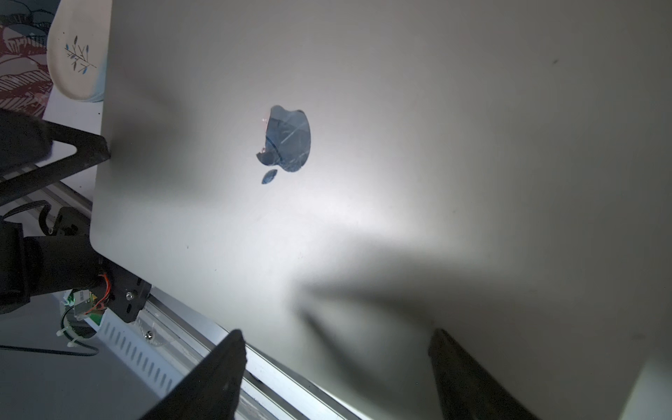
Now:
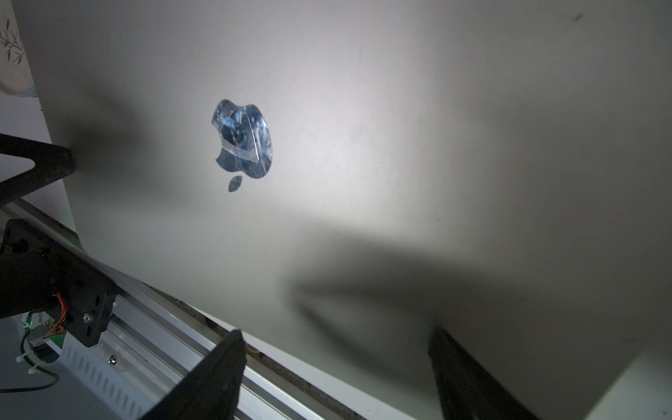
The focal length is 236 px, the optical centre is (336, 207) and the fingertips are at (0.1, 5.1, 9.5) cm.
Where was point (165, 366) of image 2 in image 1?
[195, 342]
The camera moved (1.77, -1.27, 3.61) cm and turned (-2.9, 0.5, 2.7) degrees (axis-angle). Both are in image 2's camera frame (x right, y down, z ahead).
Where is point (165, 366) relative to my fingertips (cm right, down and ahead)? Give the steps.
In image 1: (195, 342)
Lens distortion: small
Without the rotation = (195, 342) rotated by (2.9, -0.5, -2.7) degrees = (202, 334)
Disparity in x = 202 − 165 = 37 px
Pixels from centre = 202 − 336 = -134 px
Depth = (focal length × move right − pixels from centre × move ahead) / disparity = (236 × 1.77 − (-134) × 3.61) / 37 = (417.72 − (-483.74)) / 37 = 901.46 / 37 = 24.4 cm
Right of the camera ≈ -17.9 cm
Down from the camera ≈ 15.4 cm
From the fingertips = (right, down, depth) − fingertips = (-17.9, 15.4, 24.4) − (0.1, 5.1, 9.5) = (-18.0, 10.3, 14.9) cm
Is that point where the fingertips would close? no
